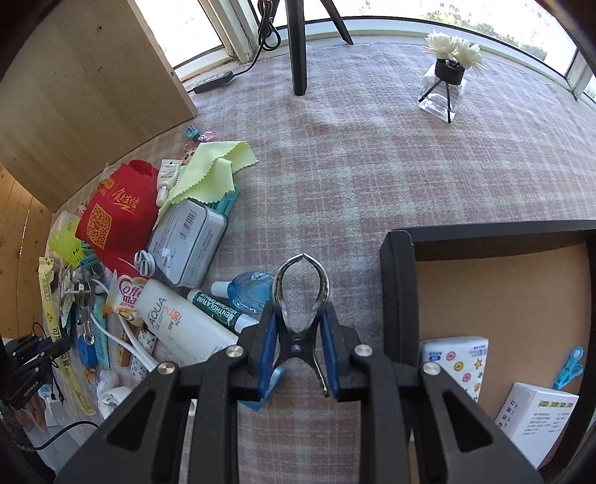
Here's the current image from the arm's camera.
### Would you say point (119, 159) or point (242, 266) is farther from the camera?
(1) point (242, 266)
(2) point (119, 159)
(2)

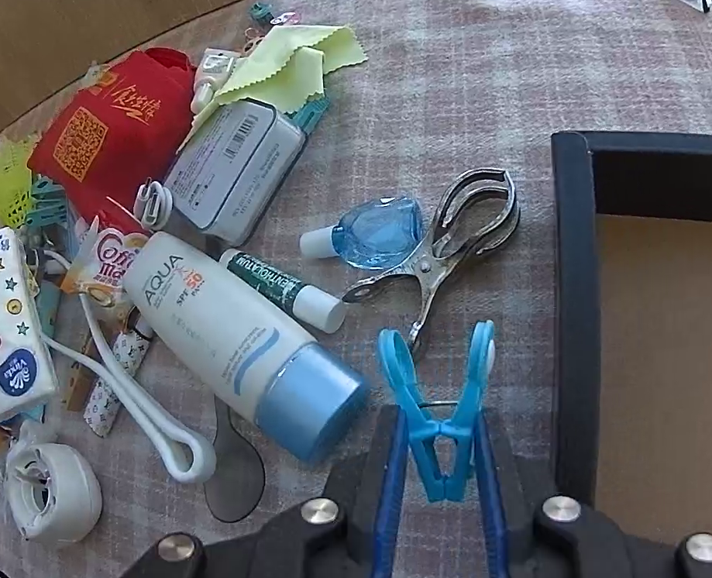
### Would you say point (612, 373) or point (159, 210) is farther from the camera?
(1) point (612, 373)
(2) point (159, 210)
(2)

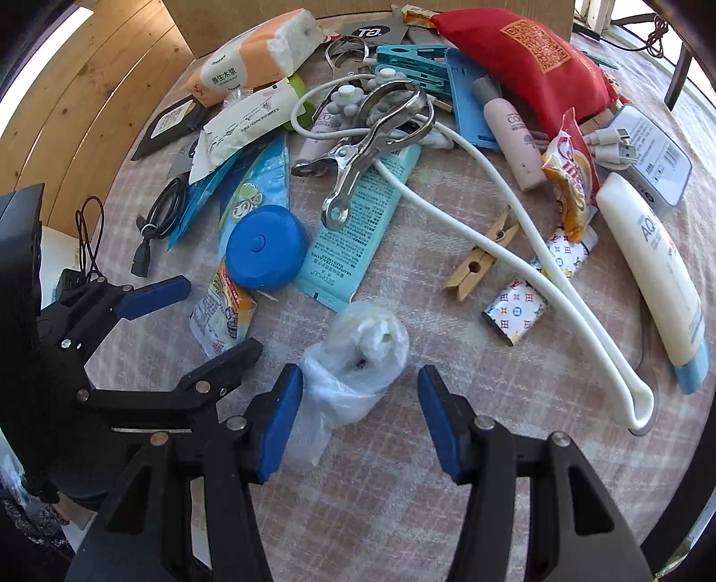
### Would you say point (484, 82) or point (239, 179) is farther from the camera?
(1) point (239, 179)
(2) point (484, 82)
(1)

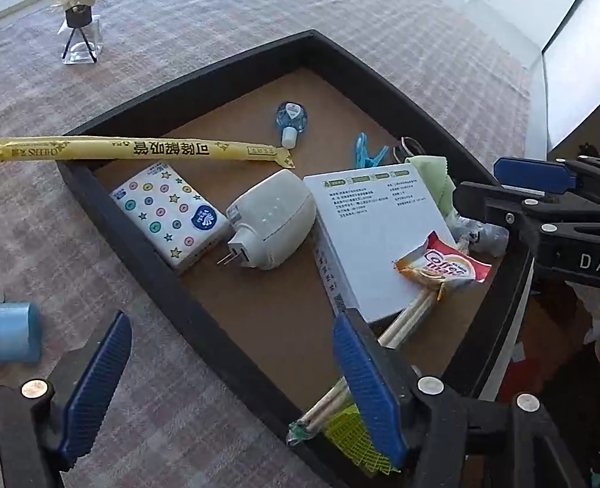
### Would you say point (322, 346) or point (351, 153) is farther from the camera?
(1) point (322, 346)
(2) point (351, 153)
(2)

